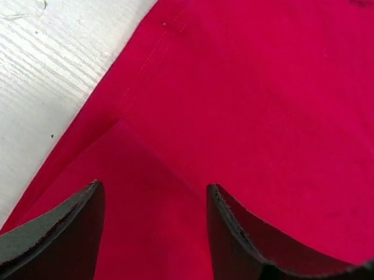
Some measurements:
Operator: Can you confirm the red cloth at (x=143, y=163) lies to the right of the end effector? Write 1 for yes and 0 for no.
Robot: 0
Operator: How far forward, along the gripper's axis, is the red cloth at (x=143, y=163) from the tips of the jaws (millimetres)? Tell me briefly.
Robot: About 47 millimeters along the axis.
